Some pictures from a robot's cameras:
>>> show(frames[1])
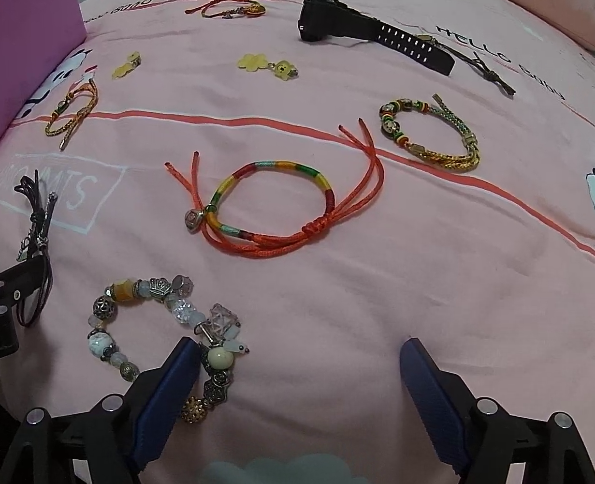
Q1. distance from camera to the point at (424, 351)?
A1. 9.3 cm

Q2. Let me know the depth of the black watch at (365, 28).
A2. 19.9 cm

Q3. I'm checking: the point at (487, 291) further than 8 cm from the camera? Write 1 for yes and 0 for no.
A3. 1

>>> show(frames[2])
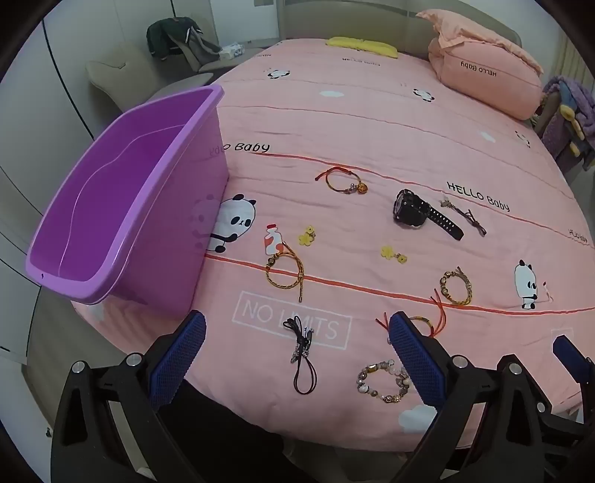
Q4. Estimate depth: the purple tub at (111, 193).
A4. 31.7 cm

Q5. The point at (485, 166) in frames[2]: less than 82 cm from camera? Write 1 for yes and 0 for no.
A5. 1

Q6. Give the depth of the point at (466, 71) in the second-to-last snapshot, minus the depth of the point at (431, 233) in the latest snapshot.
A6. -13.0 cm

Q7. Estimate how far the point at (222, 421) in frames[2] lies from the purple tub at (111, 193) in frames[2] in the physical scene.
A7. 43.2 cm

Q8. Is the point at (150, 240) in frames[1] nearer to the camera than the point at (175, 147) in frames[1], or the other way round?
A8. the point at (150, 240) in frames[1]

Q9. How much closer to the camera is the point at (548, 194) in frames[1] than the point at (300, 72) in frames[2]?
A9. 59.2 cm

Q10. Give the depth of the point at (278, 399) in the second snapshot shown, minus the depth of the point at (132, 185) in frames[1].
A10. 10.2 cm

